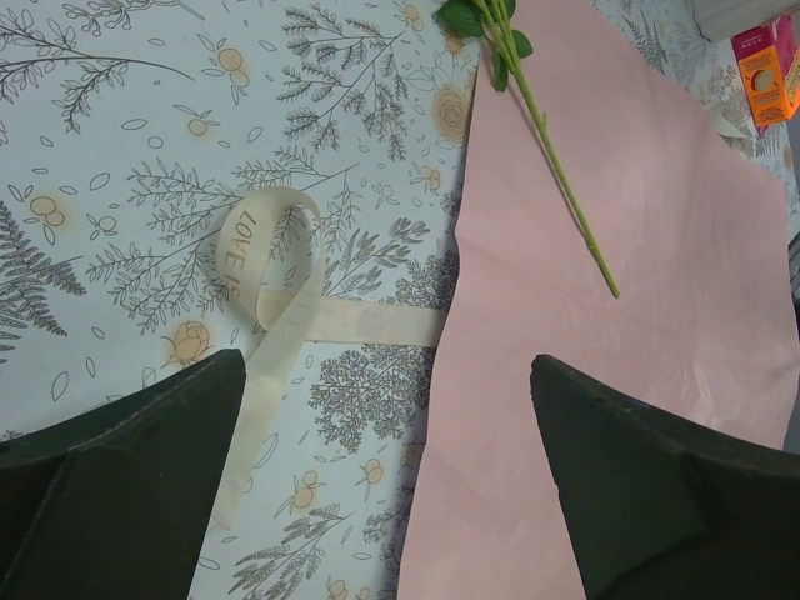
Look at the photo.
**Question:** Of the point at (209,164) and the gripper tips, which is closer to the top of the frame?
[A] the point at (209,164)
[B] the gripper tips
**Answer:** [A]

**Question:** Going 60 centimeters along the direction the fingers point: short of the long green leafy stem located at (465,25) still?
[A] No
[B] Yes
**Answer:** [A]

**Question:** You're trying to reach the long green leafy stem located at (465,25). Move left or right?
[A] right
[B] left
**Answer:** [A]

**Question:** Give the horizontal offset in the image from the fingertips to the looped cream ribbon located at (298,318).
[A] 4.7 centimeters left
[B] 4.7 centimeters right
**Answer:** [A]

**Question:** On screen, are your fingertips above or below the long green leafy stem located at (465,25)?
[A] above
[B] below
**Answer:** [B]

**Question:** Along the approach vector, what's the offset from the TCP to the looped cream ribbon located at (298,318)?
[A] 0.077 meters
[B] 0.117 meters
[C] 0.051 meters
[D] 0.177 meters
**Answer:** [A]

